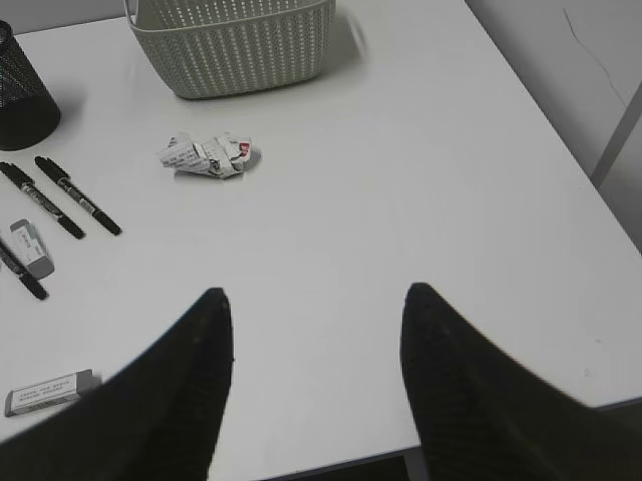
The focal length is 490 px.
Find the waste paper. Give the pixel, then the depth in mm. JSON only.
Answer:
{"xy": [208, 155], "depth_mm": 435}

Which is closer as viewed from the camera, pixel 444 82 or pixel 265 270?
pixel 265 270

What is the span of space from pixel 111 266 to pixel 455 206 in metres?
0.28

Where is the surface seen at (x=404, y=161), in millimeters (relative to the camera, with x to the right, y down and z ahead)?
(73, -54, 437)

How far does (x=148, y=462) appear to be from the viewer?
0.07 metres

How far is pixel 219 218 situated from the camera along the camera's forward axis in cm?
41.5

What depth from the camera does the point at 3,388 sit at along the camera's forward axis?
34.2 cm

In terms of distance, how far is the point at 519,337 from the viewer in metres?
0.33

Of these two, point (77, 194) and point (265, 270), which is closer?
point (265, 270)

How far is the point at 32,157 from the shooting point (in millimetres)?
480

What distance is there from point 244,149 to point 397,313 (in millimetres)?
203

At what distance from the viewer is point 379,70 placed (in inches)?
20.36

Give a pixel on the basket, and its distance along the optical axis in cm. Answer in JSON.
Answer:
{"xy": [230, 45], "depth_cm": 45.5}

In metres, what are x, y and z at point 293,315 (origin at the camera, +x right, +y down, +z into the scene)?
(-0.021, 0.067, 0.356)

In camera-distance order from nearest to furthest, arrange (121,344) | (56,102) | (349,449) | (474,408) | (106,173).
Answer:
(474,408) < (349,449) < (121,344) < (106,173) < (56,102)

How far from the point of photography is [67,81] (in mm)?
552

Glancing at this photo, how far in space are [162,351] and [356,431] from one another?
0.25 meters

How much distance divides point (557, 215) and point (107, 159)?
400 millimetres

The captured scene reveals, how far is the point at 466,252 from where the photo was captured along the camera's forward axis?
0.38 meters
